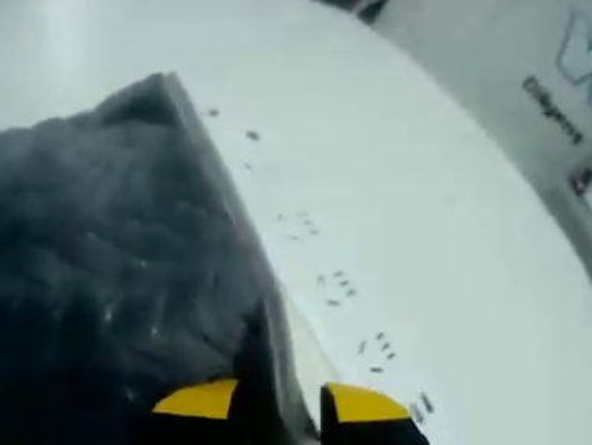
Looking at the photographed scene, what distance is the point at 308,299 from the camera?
16.6cm

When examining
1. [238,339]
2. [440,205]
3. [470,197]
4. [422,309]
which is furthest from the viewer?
[470,197]

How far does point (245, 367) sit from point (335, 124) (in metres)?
0.238

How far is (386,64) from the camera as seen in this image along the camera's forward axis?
0.548 m

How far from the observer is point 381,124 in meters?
0.347

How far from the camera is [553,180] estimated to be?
1703 mm

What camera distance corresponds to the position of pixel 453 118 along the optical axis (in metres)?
0.530

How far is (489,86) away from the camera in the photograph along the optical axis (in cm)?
184.5

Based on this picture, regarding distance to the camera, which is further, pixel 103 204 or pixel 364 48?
pixel 364 48

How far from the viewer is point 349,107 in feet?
1.106

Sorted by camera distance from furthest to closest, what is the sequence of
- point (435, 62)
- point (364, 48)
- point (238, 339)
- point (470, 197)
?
point (435, 62) → point (364, 48) → point (470, 197) → point (238, 339)

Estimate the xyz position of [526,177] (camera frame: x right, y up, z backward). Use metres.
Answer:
(1.539, 0.306, -1.855)

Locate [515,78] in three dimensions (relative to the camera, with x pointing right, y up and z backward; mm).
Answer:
(1430, 925, -1698)

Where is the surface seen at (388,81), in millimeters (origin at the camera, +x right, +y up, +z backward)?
(144, 215, -474)

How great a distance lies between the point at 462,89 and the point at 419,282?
7.498ft

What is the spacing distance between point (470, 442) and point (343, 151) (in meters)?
0.233

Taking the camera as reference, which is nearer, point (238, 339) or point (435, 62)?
point (238, 339)

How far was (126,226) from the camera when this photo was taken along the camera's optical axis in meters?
0.123

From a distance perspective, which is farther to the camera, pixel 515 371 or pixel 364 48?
pixel 364 48

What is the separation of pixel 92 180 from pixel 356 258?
0.150 metres

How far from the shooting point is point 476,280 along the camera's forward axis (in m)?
0.251

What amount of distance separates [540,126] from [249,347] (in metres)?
2.311

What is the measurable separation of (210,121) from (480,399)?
261 millimetres
